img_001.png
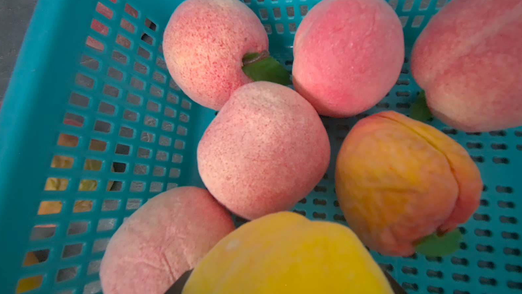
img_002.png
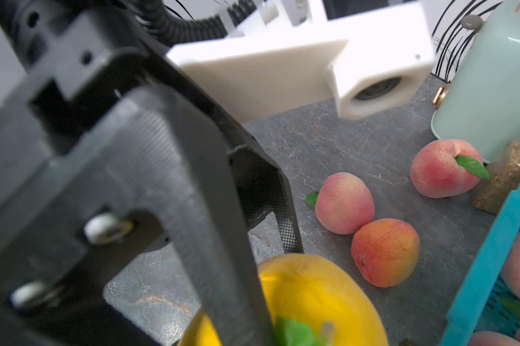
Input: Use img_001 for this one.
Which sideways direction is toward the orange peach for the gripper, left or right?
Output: Right.
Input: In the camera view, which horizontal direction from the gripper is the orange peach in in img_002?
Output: Right.
